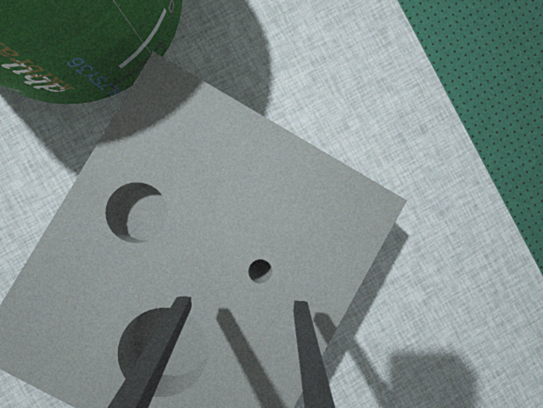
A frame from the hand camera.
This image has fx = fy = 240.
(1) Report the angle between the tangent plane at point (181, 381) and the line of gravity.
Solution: around 0°
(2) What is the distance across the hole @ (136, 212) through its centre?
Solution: around 3.5 centimetres
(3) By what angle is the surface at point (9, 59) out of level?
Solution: around 89°
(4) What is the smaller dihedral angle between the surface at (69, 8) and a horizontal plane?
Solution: around 89°
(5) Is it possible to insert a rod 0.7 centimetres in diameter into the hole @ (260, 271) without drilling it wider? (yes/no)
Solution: yes
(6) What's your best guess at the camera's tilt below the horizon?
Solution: around 87°
